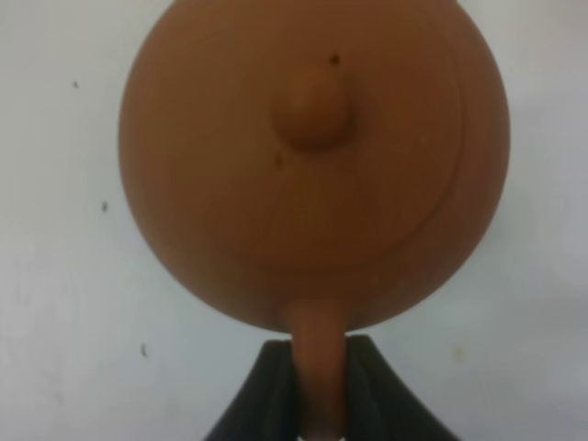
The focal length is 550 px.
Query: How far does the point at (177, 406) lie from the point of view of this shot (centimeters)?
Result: 25.4 centimeters.
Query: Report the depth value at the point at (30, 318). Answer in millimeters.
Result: 255 millimeters.
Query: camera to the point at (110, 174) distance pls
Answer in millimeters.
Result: 271 millimeters.
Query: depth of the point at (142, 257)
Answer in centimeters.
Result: 26.5 centimeters.
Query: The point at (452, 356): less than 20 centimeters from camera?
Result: No.
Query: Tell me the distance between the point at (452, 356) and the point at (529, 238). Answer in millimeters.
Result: 74 millimeters.
